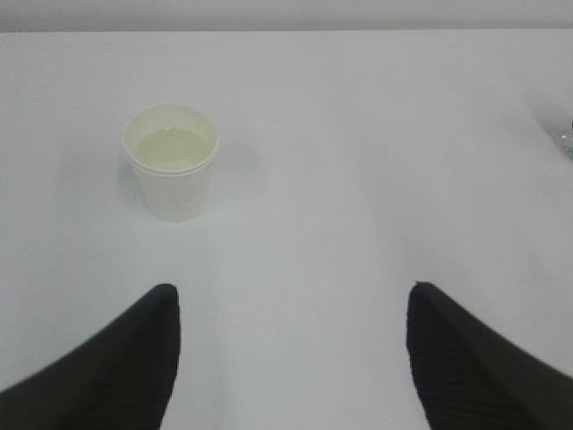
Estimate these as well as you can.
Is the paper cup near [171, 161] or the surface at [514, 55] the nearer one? paper cup near [171, 161]
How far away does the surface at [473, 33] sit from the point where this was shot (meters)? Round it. 0.66
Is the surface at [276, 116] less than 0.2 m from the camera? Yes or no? no
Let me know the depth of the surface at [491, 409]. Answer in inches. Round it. 3
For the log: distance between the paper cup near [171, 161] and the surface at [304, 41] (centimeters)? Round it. 29
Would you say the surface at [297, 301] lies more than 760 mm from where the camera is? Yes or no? no
